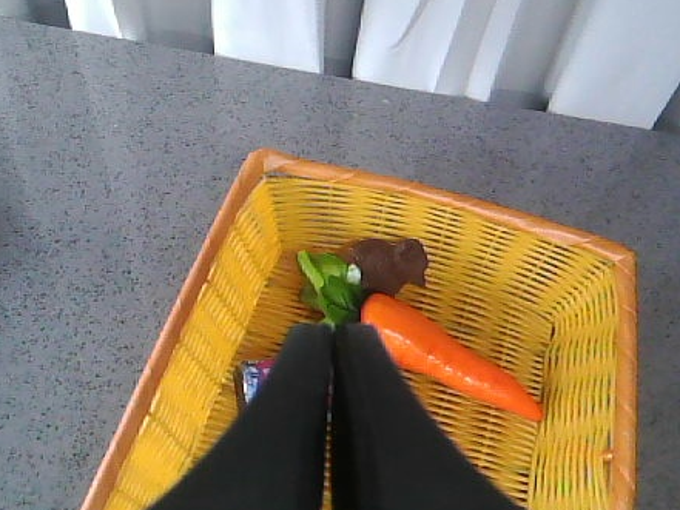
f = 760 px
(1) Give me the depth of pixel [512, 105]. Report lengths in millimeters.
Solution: 698 mm
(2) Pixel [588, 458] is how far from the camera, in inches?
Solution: 18.7 in
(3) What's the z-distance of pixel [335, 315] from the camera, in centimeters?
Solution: 50.8 cm
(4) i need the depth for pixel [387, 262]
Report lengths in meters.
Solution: 0.530 m
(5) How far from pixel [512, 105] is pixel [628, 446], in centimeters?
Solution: 34.5 cm
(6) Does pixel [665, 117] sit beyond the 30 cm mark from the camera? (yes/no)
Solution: yes
